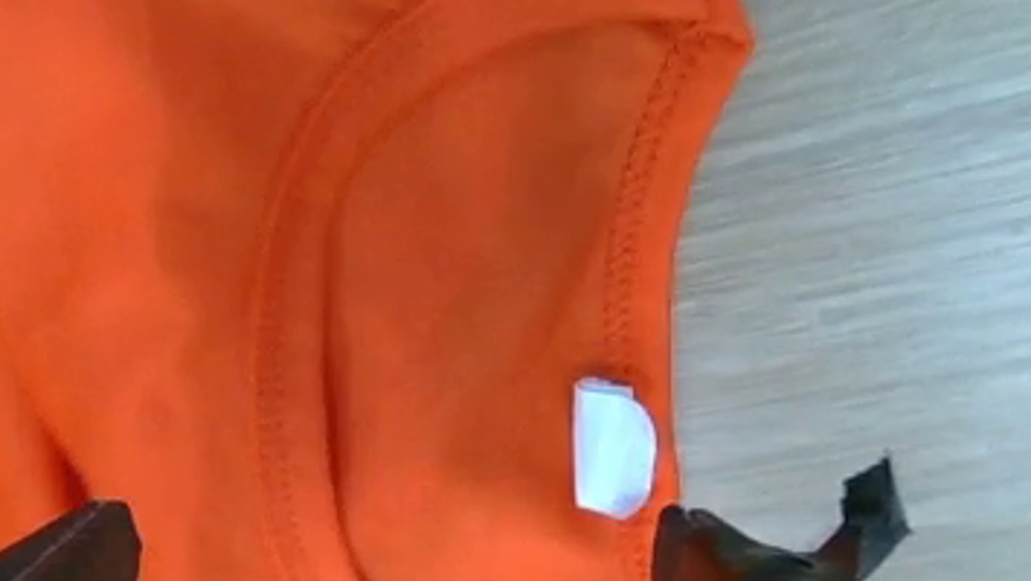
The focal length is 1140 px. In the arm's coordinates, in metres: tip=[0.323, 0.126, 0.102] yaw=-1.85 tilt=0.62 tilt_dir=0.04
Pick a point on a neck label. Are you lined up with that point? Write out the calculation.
Neck label: at (611, 445)
Spot straight below the gripper: (483, 372)
Gap right in the image ≈ 0.025 m
Gap up in the image ≈ -0.014 m
Image right, in the arm's axes = (cos(yaw), sin(yaw)) = (cos(-1.85), sin(-1.85)) = (-0.276, -0.961)
Image up, in the arm's axes = (-sin(yaw), cos(yaw)) = (0.961, -0.276)
Move = gap right × image right + gap up × image up = 0.025 × (-0.276, -0.961) + (-0.014) × (0.961, -0.276) = (-0.020, -0.020) m
Target = tip + move = (0.323, 0.126) + (-0.020, -0.020) = (0.303, 0.106) m
Distance to move = √((-0.020)² + (-0.020)²) = 0.028 m
Lined up (within 0.02 m)? 0.028 ≥ 0.02, so no
